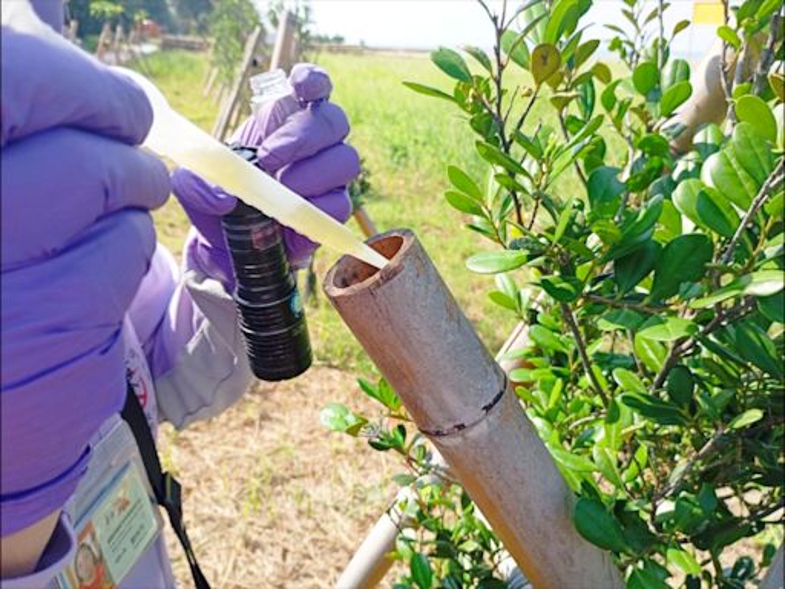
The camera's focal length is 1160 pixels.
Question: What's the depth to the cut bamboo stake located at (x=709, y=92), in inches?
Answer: 50.6in

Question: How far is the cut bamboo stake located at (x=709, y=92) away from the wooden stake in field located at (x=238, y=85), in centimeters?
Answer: 298.7cm

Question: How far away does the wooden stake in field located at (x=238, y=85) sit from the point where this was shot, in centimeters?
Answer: 409.0cm

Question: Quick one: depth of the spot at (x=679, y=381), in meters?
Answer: 1.123m

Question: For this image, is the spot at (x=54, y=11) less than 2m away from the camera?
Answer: yes

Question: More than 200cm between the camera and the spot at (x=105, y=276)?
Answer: no

